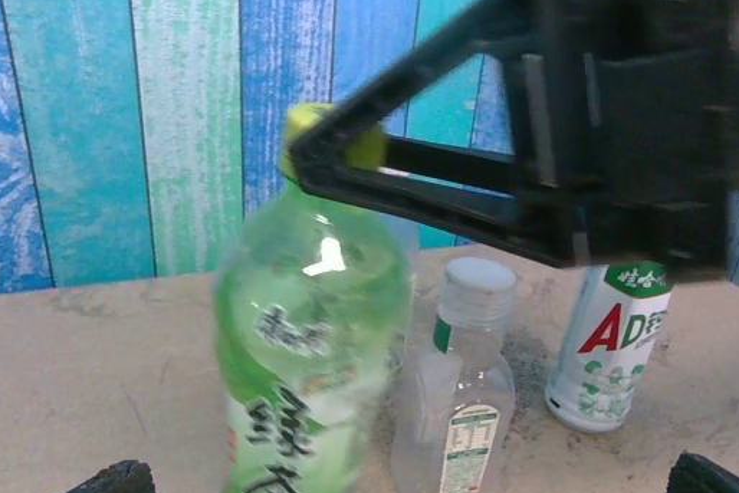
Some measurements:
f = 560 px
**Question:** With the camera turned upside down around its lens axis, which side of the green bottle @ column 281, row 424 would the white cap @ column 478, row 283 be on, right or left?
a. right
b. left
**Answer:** b

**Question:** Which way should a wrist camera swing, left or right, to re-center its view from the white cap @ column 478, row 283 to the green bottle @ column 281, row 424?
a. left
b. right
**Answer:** a

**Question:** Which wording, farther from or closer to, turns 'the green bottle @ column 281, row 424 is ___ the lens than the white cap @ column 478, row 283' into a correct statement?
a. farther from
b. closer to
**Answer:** b

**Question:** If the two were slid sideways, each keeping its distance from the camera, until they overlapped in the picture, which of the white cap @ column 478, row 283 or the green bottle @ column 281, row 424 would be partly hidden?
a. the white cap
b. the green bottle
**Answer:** a

